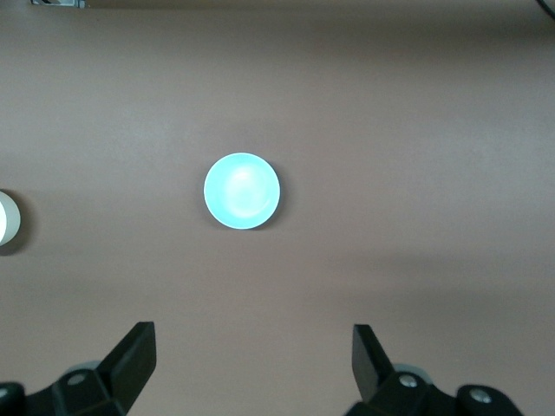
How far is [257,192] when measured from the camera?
0.573m

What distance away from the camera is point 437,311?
578 millimetres

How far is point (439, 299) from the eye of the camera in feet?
1.893

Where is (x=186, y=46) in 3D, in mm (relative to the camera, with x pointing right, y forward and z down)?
(-157, 563, -276)

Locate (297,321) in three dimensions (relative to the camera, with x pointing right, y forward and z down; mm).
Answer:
(32, 587, 197)

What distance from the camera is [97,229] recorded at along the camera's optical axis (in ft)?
1.927

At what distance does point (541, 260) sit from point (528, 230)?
5.6 centimetres

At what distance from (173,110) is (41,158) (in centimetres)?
24.9

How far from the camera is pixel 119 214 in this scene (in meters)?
0.585

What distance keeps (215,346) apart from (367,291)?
0.934 feet

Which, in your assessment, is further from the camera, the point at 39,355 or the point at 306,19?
the point at 39,355

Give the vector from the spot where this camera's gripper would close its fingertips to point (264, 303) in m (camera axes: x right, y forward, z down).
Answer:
(-0.017, 0.423, 0.106)

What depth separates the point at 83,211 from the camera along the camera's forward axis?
0.586 m

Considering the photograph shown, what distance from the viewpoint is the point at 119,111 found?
0.573m

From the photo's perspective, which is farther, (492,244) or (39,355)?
(39,355)

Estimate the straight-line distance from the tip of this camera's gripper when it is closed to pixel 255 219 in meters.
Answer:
0.400

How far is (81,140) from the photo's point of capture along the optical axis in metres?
0.578

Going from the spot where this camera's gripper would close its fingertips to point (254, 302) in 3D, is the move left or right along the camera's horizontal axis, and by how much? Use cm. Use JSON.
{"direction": "left", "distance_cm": 3.3}

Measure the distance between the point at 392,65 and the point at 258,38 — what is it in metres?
0.227

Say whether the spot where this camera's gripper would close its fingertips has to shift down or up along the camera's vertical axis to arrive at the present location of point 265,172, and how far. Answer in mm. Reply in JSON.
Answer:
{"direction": "up", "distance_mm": 121}

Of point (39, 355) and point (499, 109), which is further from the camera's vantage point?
point (39, 355)

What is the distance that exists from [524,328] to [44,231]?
2.814ft

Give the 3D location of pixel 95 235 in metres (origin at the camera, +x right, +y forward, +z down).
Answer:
(-0.324, 0.588, 0.046)

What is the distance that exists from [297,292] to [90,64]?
53.0 centimetres

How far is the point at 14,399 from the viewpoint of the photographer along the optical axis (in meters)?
0.097
